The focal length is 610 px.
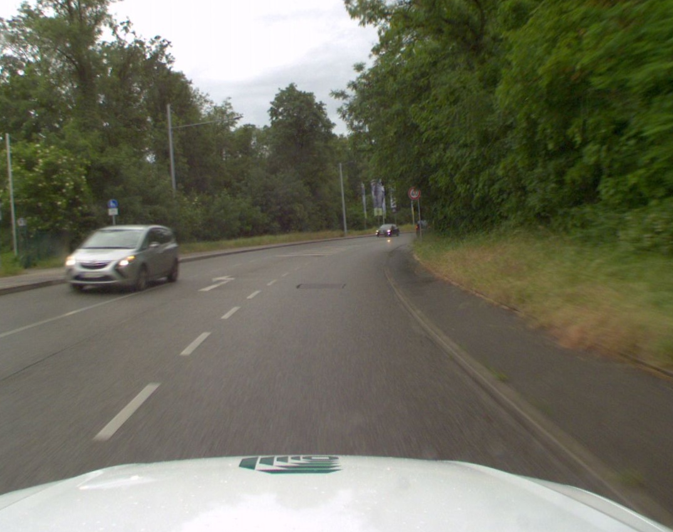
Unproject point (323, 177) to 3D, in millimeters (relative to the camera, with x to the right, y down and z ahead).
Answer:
(-2020, -11209, 77598)

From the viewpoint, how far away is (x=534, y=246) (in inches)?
466

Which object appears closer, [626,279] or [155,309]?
[626,279]

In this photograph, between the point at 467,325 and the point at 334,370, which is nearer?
the point at 334,370

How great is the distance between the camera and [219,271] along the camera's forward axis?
2153cm

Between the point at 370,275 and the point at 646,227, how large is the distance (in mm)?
11149

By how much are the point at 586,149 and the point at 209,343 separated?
6.90 m

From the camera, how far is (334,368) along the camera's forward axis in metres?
6.77

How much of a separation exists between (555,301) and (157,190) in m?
32.3

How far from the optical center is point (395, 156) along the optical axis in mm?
27220

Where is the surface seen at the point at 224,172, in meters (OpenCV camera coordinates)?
(-12.01, -9.63, 62.11)

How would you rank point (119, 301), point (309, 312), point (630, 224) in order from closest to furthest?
1. point (630, 224)
2. point (309, 312)
3. point (119, 301)

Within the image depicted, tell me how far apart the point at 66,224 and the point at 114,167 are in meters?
4.11

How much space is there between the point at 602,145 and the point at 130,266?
34.5 feet

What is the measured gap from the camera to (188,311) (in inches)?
437

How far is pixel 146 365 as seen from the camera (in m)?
6.78

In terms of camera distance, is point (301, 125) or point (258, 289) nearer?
point (258, 289)

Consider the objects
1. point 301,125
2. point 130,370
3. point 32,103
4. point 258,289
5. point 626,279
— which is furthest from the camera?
point 301,125

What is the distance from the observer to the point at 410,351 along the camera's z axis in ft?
25.2

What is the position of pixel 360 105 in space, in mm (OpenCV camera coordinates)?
(834, -6148, 23378)

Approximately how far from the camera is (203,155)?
61593 millimetres

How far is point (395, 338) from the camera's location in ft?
28.2

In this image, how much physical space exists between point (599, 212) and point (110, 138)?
122 ft
